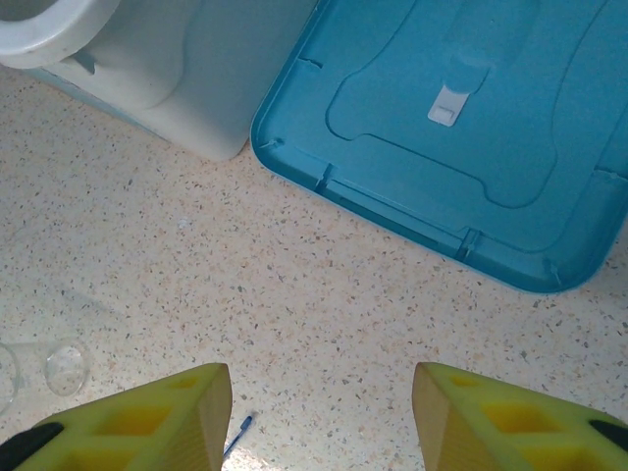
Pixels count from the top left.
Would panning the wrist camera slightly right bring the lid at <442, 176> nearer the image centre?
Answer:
yes
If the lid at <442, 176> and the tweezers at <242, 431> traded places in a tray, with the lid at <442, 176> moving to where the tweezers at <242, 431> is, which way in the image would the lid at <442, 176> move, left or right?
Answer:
left
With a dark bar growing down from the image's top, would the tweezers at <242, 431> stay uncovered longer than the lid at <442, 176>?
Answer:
yes
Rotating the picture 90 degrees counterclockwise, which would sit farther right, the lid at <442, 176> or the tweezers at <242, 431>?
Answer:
the tweezers
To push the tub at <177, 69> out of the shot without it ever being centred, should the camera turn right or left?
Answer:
right
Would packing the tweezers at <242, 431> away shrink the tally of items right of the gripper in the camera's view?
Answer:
no
